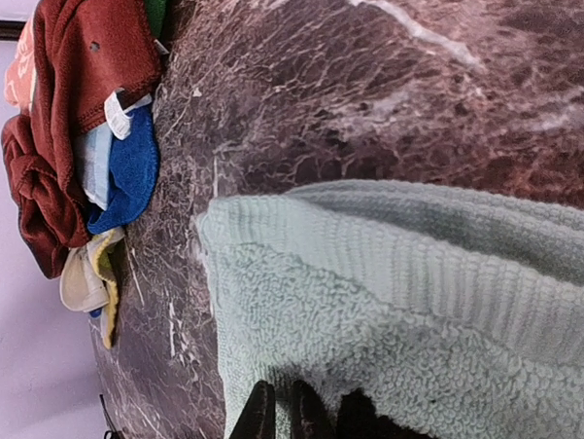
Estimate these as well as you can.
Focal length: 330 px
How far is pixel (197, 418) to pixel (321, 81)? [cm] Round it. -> Just about 19cm.
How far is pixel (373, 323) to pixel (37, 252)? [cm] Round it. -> Just about 35cm.
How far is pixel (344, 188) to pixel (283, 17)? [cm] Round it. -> Just about 7cm.
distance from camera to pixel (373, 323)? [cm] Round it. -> About 7cm.
